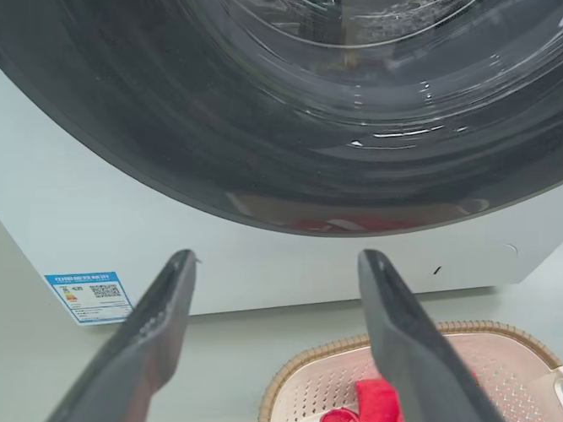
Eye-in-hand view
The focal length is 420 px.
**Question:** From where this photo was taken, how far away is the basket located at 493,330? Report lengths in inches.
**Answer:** Estimated at 15.8in.

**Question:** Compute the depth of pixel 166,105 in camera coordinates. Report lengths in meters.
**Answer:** Depth: 0.248m.

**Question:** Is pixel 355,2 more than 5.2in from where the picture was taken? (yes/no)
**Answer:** yes

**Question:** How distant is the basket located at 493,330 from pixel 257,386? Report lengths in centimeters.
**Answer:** Just about 26.8cm.

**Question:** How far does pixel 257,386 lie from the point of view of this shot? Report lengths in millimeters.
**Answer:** Its depth is about 491mm.

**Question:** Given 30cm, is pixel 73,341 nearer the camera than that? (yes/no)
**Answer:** no

